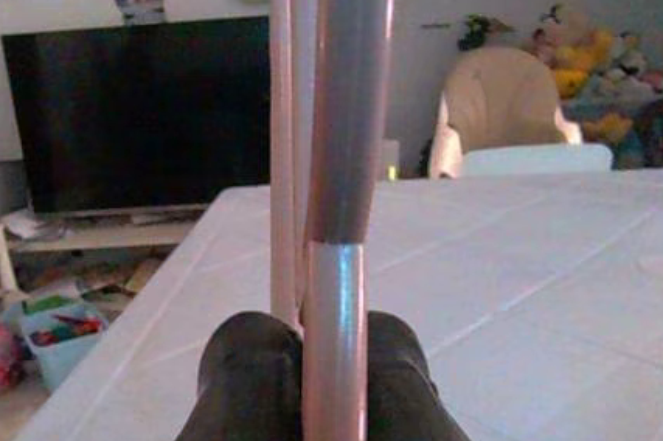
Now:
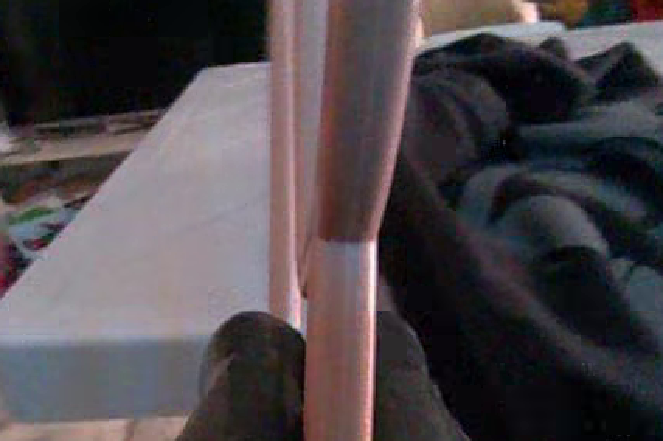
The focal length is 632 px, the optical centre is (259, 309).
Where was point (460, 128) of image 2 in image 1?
moved
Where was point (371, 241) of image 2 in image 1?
on the gripper
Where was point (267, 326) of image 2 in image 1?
on the gripper
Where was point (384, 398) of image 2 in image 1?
on the gripper
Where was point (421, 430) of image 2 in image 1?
on the gripper
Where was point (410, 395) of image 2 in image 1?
on the gripper
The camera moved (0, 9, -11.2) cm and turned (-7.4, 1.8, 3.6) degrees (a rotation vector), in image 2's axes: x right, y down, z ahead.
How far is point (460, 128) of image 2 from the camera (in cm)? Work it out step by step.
Match in image 1: it moved, so can't triangulate
Depth by eye ~ 29.4 cm
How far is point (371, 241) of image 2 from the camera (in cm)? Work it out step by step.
Match in image 1: it moves with the camera, so can't triangulate
Depth by eye ~ 6.6 cm
